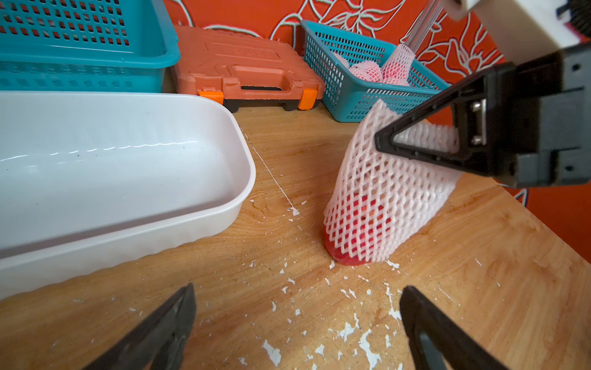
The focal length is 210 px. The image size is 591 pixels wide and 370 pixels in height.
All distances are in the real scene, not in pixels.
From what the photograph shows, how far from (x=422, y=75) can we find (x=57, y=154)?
0.730 metres

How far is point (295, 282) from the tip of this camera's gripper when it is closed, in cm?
13.4

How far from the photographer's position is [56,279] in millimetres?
154

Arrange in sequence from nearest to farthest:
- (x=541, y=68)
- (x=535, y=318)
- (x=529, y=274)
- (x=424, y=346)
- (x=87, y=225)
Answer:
(x=424, y=346)
(x=541, y=68)
(x=87, y=225)
(x=535, y=318)
(x=529, y=274)

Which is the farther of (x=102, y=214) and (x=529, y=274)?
(x=529, y=274)

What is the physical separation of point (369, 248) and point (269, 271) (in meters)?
0.105

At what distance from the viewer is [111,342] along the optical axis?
0.501 feet

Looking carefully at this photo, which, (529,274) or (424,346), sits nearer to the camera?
(424,346)

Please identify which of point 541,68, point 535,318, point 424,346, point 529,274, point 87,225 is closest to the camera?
point 424,346

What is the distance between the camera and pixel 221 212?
174 millimetres

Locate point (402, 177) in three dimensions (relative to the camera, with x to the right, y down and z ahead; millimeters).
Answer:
(89, -1, 179)

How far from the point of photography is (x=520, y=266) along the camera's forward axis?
341mm

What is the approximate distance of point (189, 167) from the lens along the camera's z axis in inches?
10.38

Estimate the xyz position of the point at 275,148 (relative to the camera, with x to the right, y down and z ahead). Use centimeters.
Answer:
(-3.9, -4.6, 33.7)

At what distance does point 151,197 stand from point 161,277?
0.280 ft

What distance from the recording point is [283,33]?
19.52 inches

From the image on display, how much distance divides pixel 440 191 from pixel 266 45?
17.06 inches

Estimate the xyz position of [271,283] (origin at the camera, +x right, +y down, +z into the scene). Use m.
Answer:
(-0.028, 0.100, 0.211)

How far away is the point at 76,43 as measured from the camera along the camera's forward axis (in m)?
0.323

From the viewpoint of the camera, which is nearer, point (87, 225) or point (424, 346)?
point (424, 346)

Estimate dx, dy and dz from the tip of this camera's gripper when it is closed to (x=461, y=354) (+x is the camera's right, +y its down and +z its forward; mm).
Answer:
(48, -2, -34)

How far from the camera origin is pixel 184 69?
0.298 m

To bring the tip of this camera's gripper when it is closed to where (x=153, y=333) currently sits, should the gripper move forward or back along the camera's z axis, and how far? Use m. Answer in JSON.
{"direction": "back", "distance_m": 0.026}

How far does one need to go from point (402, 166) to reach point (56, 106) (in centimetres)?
32.4

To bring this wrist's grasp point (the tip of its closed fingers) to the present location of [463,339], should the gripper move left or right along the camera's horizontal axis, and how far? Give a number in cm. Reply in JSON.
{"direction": "right", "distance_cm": 5.1}

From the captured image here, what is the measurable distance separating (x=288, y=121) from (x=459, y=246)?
13.71 inches

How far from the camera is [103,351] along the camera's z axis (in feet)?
0.488
